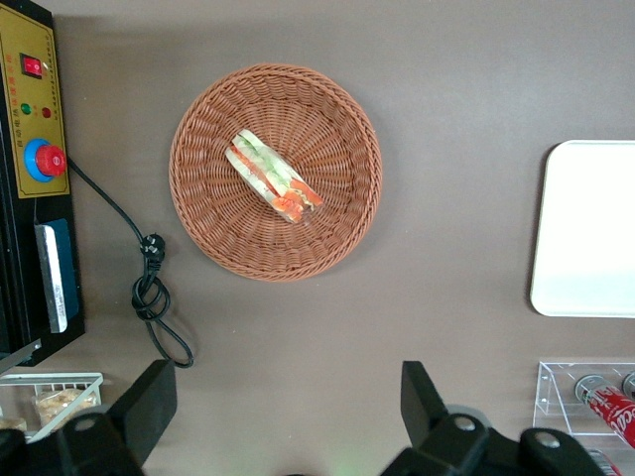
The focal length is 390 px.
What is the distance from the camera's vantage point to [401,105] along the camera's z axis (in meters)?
0.551

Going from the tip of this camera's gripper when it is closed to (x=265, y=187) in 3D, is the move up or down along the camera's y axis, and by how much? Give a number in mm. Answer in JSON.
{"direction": "up", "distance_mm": 120}

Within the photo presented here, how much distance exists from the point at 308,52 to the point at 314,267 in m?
0.305

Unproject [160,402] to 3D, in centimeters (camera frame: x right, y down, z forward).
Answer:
(-5.5, 5.5, 13.3)

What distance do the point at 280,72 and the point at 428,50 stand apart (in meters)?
0.213

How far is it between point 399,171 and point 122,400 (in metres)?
0.510

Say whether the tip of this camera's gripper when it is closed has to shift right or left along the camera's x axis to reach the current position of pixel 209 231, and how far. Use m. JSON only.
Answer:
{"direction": "left", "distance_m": 0.148}

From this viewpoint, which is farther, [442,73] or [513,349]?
[513,349]

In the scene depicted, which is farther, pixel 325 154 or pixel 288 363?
pixel 288 363

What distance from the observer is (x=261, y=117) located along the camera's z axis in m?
0.548

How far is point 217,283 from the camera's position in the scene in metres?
0.613

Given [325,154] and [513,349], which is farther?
[513,349]

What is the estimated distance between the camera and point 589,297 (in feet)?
1.931

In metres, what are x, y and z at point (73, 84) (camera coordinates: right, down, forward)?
(-0.363, -0.234, 0.564)

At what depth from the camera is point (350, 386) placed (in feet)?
2.089

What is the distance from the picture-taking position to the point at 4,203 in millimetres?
460

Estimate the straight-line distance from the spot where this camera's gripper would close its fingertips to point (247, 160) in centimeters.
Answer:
38.5

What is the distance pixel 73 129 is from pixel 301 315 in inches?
17.64

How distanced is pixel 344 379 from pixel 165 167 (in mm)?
441

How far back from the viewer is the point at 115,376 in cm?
65.2

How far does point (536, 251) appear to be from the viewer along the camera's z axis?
0.580 metres

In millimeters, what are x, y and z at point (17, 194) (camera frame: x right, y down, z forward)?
(-377, -60, 477)

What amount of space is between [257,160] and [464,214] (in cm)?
31.6

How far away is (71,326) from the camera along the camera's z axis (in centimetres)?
58.8

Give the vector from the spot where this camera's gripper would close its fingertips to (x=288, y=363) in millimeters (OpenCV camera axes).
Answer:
(-41, 146, 471)
